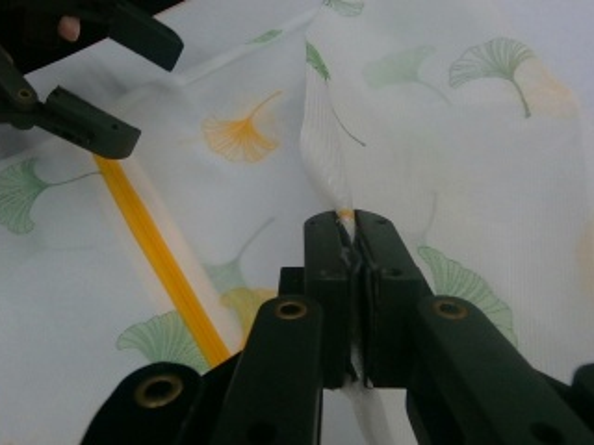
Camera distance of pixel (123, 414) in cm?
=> Close to 5.5 cm.
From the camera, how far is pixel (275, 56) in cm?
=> About 28.6 cm from the camera.
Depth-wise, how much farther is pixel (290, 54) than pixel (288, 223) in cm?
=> 7.4 cm, approximately.
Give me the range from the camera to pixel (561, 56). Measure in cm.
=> Around 25.5 cm.
